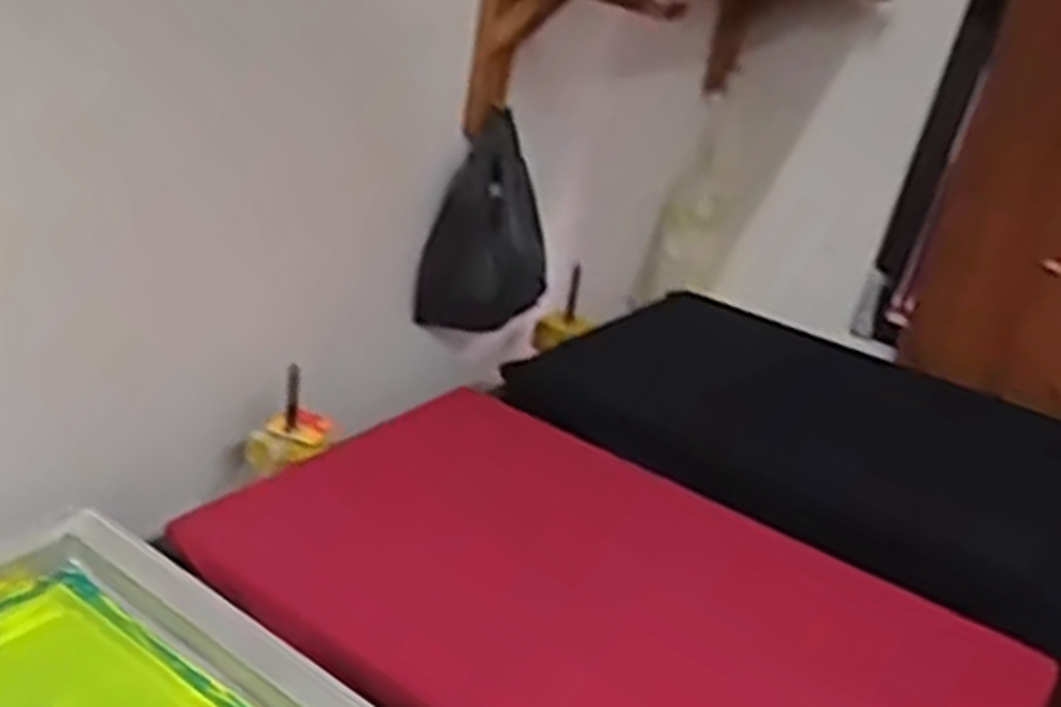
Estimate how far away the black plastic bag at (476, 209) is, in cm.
131.5
